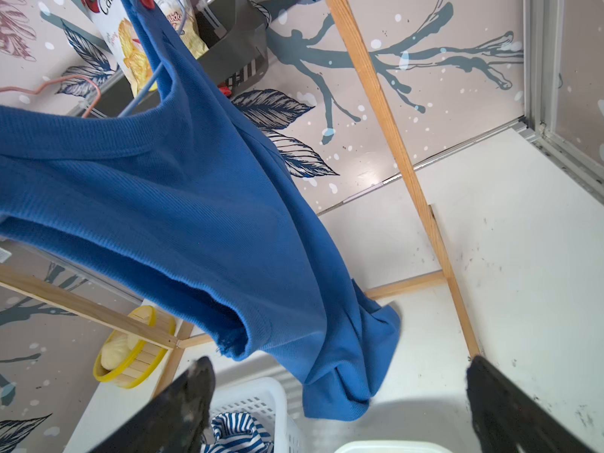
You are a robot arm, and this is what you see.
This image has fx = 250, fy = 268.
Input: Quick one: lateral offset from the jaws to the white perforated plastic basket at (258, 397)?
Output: 4.0 inches left, more or less.
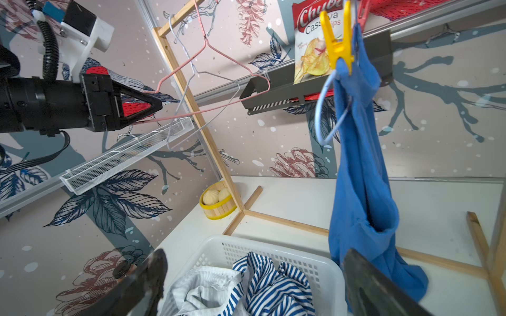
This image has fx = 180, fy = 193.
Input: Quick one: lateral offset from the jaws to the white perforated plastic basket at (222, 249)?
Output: 3.5 inches left, more or less.
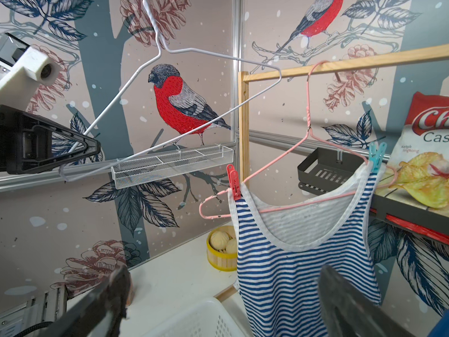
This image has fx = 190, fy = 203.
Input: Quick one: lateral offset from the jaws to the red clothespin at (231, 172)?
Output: 0.5 inches right, more or less.
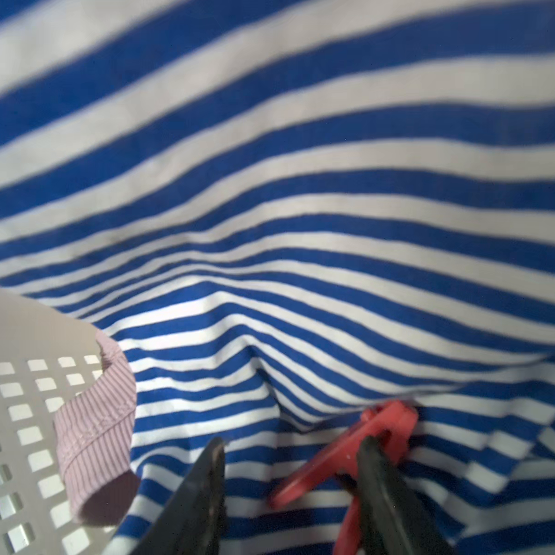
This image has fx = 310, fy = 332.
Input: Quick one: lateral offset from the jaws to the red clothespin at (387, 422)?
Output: 1.1 inches right, more or less.
